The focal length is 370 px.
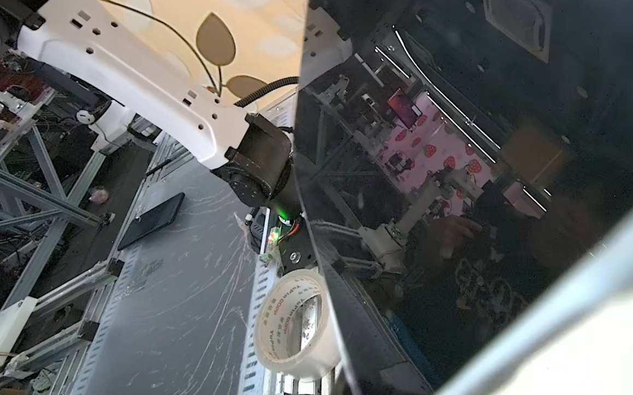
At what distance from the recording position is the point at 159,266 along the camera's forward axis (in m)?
0.73

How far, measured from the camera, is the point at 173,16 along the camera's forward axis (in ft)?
2.23

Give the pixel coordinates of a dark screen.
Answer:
(532, 123)

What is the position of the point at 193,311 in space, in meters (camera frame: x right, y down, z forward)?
(-0.168, 0.150, 0.598)

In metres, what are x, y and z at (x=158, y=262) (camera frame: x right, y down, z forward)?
(-0.271, 0.104, 0.745)

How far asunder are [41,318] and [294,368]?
2.533 feet

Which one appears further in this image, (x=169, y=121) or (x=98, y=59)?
(x=169, y=121)

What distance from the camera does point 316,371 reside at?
0.39m

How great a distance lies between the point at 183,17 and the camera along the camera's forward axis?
26.79 inches

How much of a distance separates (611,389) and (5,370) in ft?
3.31

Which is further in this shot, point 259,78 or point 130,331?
point 259,78

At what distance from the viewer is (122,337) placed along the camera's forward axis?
68.8cm

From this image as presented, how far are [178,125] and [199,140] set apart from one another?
0.03 meters

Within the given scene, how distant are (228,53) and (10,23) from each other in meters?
0.40

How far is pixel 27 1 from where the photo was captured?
1.141 ft

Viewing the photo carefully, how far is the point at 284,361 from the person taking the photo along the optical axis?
0.39m

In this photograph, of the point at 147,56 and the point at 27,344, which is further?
the point at 27,344

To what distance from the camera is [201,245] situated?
679 mm
